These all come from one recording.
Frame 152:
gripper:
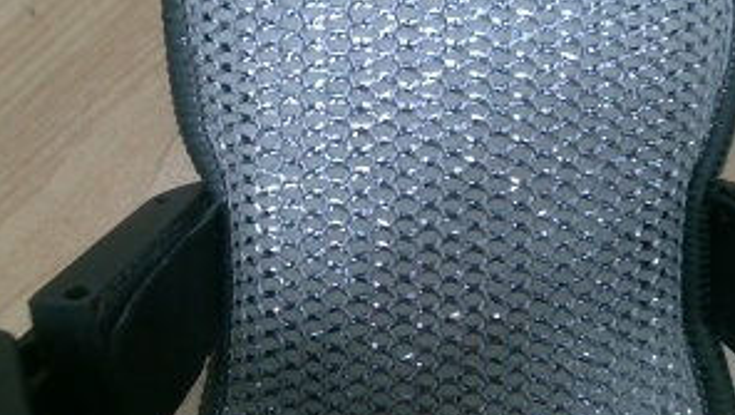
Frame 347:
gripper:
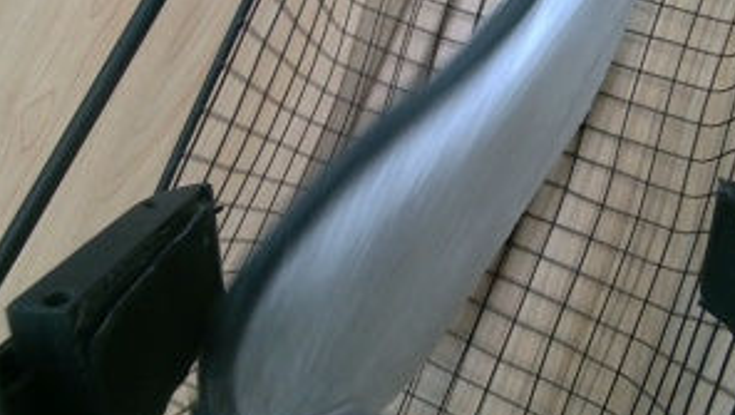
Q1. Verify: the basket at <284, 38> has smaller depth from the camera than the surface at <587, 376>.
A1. no

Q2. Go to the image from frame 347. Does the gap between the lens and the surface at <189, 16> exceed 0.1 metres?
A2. yes

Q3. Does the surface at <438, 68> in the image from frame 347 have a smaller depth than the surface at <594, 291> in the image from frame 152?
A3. no

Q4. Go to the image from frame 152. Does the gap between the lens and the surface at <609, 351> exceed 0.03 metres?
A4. yes

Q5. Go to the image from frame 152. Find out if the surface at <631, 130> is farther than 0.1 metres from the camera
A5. no

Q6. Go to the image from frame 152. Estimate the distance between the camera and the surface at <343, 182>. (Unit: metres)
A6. 0.078 metres

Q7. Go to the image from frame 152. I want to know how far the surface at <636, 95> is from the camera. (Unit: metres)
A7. 0.074 metres

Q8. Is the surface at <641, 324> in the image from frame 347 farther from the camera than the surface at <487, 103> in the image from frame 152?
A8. yes

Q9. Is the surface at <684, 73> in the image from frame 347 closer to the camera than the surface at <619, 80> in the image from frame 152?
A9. no

